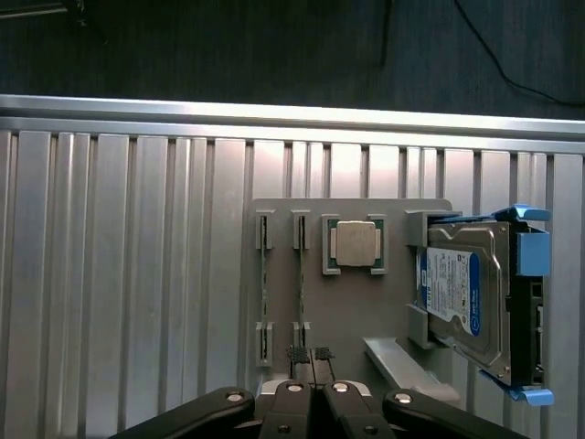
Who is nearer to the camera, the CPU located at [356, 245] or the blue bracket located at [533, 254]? It looks like the blue bracket is nearer.
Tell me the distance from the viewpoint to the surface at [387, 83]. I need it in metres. The surface at [387, 83] sits about 1.26 meters away.
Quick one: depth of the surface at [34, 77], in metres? 1.20 meters, roughly.
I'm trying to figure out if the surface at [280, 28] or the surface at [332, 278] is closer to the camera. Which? Going with the surface at [332, 278].
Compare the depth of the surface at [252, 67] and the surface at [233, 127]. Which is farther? the surface at [252, 67]
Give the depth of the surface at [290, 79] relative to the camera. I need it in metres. Maybe 1.24 meters.
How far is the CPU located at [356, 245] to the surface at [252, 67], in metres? About 1.07 meters apart.
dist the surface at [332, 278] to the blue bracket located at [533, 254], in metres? Around 0.18 meters.
